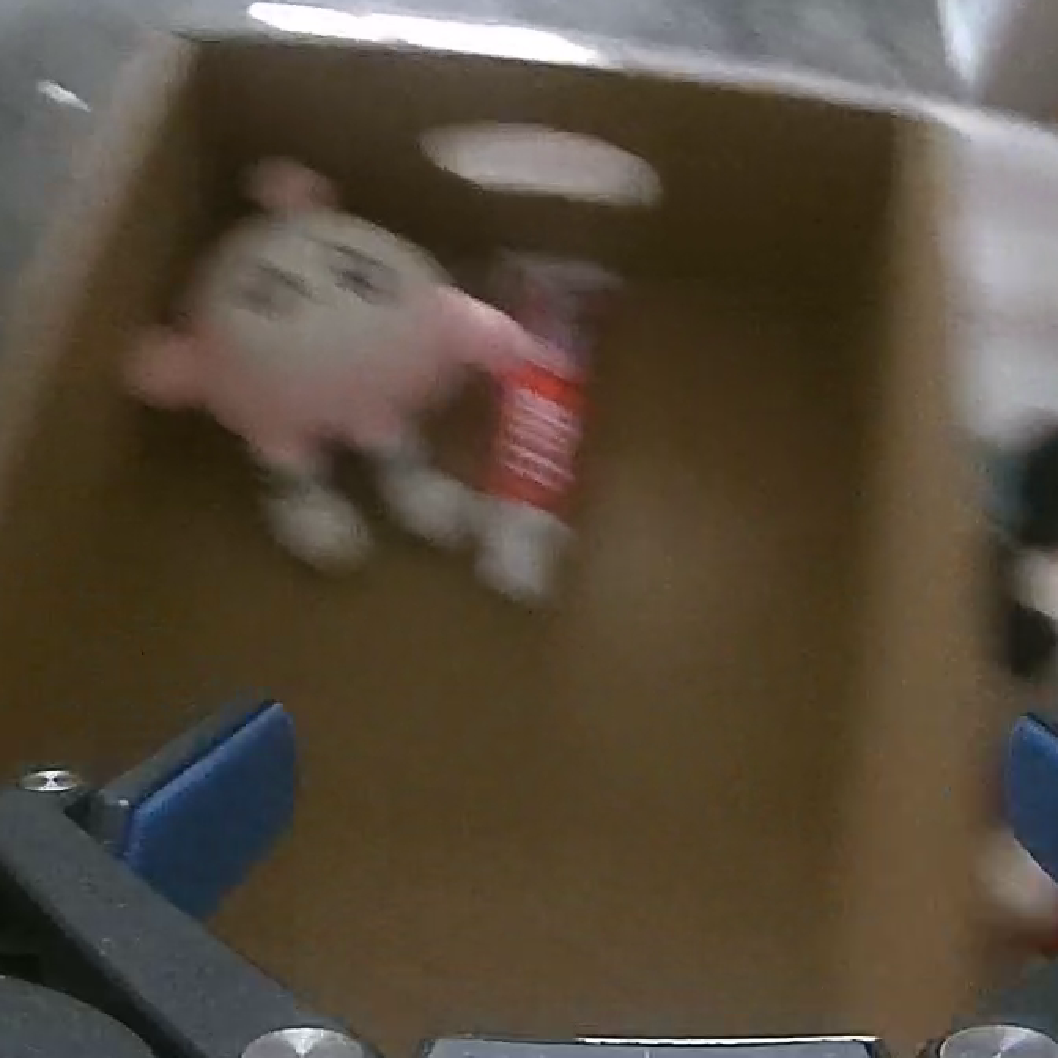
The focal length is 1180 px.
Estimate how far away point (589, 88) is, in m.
0.400
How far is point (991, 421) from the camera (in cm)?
45.8
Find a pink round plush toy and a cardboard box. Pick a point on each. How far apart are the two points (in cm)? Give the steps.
Pink round plush toy: pixel (320, 336), depth ≈ 37.7 cm
Cardboard box: pixel (696, 797), depth ≈ 37.6 cm
Gap across the image ≈ 19.5 cm
Depth gap = 37.7 − 37.6 = 0.1 cm
Distance = √(gap across the image² + depth gap²) = √(19.5² + 0.1²) = 19.5 cm
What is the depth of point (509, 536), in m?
0.398
